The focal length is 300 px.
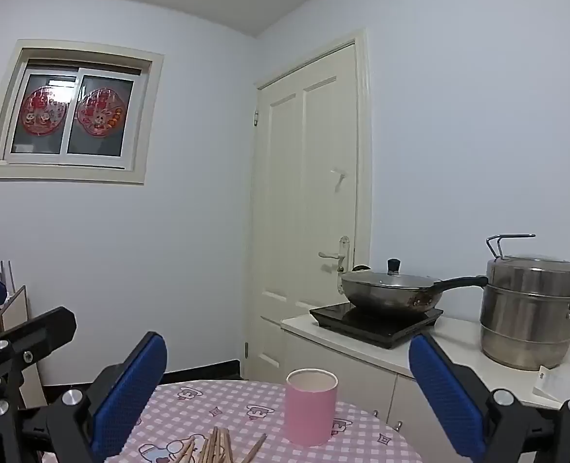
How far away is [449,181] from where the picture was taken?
3.086ft

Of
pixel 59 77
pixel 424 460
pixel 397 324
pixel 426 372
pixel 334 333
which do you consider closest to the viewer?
pixel 426 372

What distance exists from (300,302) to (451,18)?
5.036 ft

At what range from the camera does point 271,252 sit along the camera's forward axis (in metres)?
1.720

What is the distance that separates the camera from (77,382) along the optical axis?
1.275 metres

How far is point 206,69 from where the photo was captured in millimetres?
1774

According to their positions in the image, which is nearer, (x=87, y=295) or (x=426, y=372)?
(x=426, y=372)

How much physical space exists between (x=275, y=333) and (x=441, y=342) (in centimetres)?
115.5

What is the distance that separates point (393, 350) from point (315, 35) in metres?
1.669

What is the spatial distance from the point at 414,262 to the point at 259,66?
67.12 inches

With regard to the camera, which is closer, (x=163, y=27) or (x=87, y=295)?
(x=87, y=295)

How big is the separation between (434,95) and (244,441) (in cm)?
121.5

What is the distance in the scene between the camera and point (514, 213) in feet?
2.458

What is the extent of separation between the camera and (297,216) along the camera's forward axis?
156.1cm

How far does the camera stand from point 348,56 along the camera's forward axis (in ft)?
4.289

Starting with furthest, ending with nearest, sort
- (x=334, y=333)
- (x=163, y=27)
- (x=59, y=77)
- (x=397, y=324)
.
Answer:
1. (x=163, y=27)
2. (x=59, y=77)
3. (x=334, y=333)
4. (x=397, y=324)

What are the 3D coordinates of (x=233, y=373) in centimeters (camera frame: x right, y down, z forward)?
(-36.0, 98.7, 192.4)

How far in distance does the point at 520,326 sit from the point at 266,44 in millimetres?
2189

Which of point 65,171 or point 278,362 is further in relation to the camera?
point 278,362

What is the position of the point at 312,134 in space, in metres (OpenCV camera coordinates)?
(0.140, -0.505, 1.502)

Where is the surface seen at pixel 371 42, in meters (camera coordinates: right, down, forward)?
(0.407, -0.911, 1.193)

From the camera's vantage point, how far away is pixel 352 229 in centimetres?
127.7

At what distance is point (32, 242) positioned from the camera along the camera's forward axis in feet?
3.856
